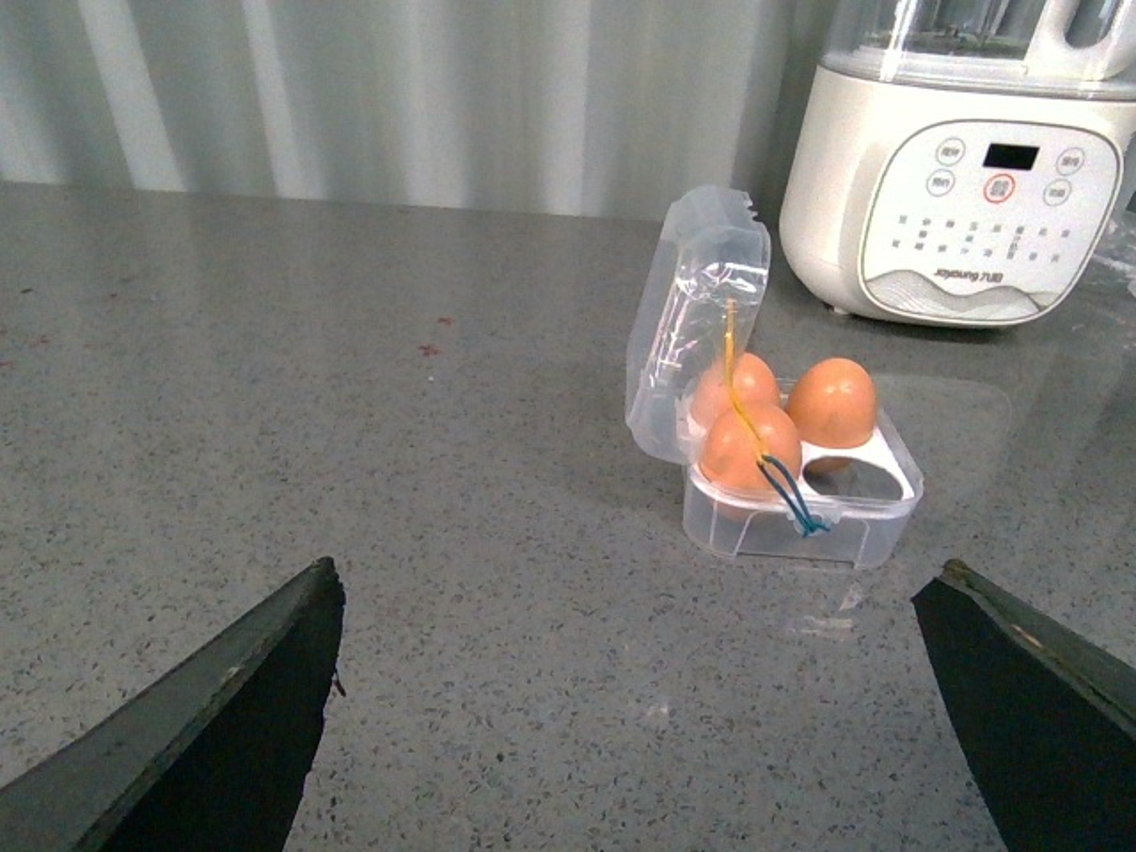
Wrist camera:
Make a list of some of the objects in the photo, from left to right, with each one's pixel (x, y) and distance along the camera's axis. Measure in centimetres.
- clear plastic egg carton: [710, 258], 25.0 cm
- brown egg: [728, 458], 29.1 cm
- brown egg: [753, 380], 32.0 cm
- brown egg: [833, 405], 31.9 cm
- white blender: [957, 162], 44.3 cm

